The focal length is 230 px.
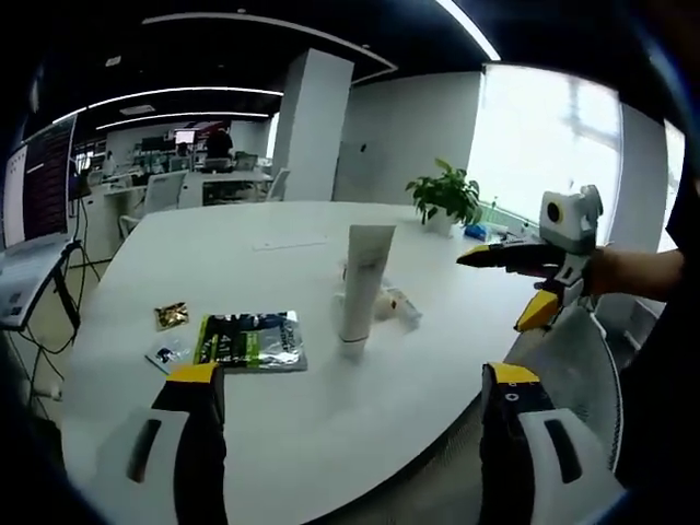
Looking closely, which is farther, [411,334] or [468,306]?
[468,306]

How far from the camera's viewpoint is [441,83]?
226.7 centimetres

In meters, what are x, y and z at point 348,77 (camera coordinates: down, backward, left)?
(-2.686, -2.563, 0.089)

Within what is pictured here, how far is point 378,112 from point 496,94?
6.407 feet

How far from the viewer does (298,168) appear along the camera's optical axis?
283.9 cm

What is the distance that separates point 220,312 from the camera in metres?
0.34

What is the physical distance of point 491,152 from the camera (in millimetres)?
2056

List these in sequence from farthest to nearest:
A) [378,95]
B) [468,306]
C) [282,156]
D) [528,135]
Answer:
1. [378,95]
2. [282,156]
3. [528,135]
4. [468,306]

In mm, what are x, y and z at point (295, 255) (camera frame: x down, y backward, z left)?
(-19, -594, 154)

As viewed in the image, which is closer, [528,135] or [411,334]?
[411,334]

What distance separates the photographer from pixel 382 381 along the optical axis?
279mm

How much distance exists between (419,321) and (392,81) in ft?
12.94

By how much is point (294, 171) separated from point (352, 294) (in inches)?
116.28

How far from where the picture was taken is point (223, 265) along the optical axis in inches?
19.02

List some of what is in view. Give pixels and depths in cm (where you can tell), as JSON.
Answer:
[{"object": "mesh chair", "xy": [569, 361]}, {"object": "small blue sachet", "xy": [165, 354], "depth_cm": 22.5}, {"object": "small gold sachet", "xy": [172, 316], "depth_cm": 29.3}, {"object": "white tabletop", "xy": [273, 416], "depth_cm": 20.5}]

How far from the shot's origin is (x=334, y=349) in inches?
12.70

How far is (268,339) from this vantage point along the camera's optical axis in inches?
12.12

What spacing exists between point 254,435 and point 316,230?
70.5cm
